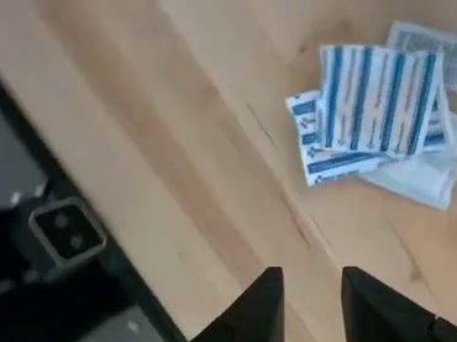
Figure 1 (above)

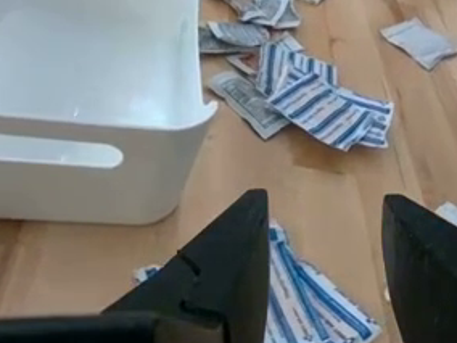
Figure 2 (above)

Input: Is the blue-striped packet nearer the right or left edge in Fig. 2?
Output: right
